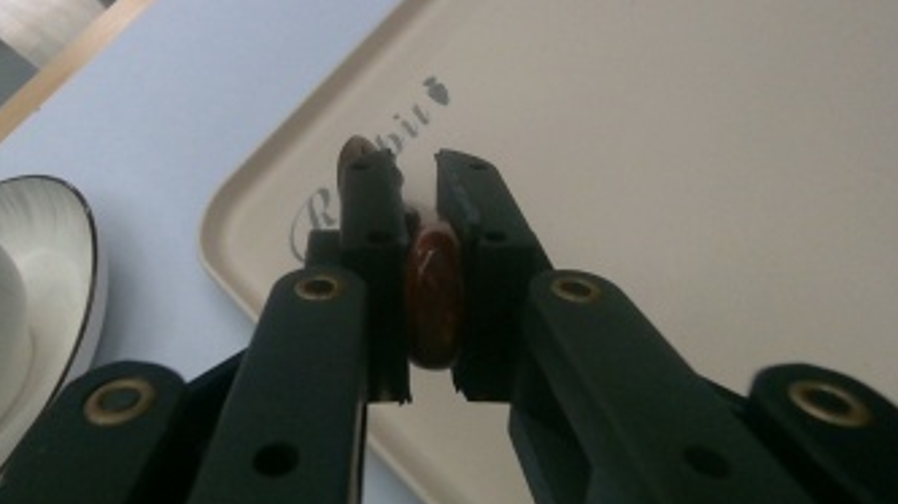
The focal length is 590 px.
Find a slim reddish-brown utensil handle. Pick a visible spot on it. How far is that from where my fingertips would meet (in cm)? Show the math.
Where the fingertips would meet: pixel (400, 190), depth ≈ 10.8 cm
Slim reddish-brown utensil handle: pixel (432, 292), depth ≈ 8.9 cm
Ahead = object depth − fingertip depth = 8.9 − 10.8 = -1.9 cm
Right of the fingertips ≈ 0.4 cm
Down from the fingertips ≈ 1.6 cm
Total distance = √(ahead² + right² + down²) = √((-1.9)² + 0.4² + 1.6²) = 2.5 cm
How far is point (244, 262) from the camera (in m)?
0.251
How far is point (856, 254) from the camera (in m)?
0.164
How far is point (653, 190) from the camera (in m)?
0.197
